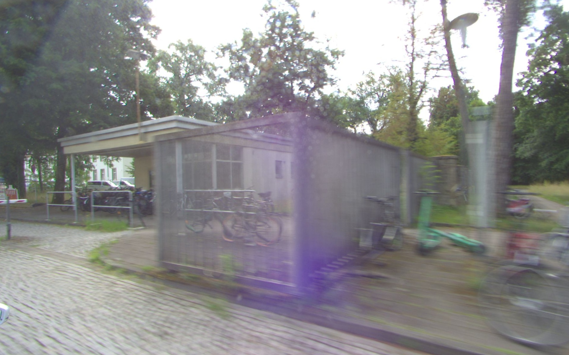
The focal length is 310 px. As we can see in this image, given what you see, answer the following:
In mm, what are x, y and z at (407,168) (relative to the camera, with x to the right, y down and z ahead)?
(3462, -226, 8781)

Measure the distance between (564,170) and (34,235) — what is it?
167ft

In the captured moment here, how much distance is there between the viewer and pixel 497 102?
8.89 m

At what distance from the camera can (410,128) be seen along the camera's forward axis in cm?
2671

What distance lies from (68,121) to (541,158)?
180ft

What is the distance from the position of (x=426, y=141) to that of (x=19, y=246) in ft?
92.1

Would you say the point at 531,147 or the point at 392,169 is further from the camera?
the point at 531,147

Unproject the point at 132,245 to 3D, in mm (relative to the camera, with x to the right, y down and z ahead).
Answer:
(-3450, 1480, 7066)

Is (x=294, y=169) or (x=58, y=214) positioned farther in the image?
(x=58, y=214)

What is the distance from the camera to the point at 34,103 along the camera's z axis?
15518 mm

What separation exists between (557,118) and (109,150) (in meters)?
48.8

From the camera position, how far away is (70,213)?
14.8 meters

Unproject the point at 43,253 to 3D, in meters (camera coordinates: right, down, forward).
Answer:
(-5.27, 1.61, 6.79)

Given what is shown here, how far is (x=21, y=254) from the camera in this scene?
685 cm

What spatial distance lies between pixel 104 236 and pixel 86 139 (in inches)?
378

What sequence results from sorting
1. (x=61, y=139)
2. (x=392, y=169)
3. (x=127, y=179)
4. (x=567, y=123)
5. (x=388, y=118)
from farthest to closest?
(x=127, y=179) > (x=567, y=123) > (x=388, y=118) > (x=61, y=139) > (x=392, y=169)

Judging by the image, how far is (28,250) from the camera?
7.23 meters

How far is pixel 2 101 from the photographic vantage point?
17.5 meters

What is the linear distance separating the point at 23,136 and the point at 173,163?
2171 cm

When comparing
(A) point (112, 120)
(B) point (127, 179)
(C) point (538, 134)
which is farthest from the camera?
(B) point (127, 179)

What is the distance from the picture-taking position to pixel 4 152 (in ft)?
96.7

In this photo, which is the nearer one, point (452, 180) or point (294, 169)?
point (294, 169)

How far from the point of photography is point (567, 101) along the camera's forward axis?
37.8 meters
